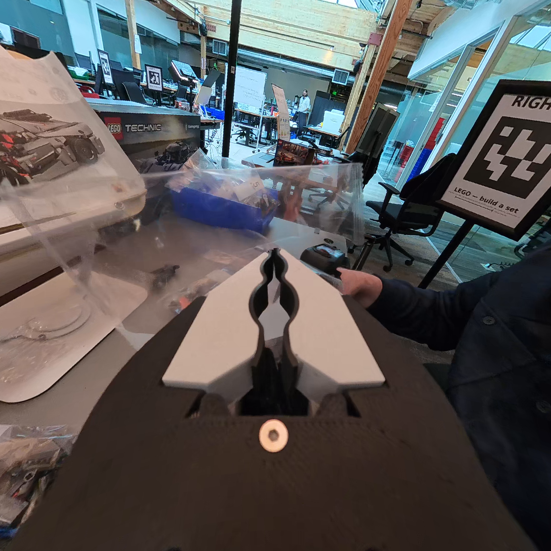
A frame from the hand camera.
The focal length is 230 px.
Prompt: how far away is point <501, 73> from the camera in this shot
In cm, please. Digits only.
Response: 278

Prompt: Estimate the distance between the camera and point <498, 9>. In cm, please. Digits only.
Response: 305

Prompt: Figure out whether point <530, 60> or point <287, 343> is nearer the camera.
Response: point <287, 343>

